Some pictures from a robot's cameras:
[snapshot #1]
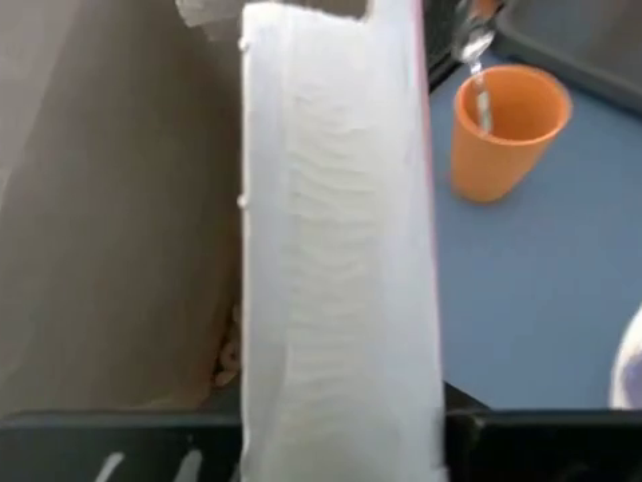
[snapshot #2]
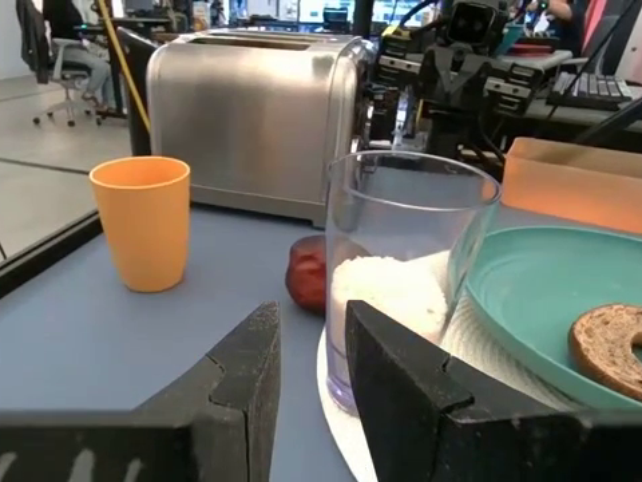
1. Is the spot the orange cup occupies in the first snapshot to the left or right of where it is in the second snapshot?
Right.
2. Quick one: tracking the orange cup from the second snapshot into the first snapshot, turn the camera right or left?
Right.
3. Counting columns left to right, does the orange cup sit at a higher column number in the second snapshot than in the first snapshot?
No.
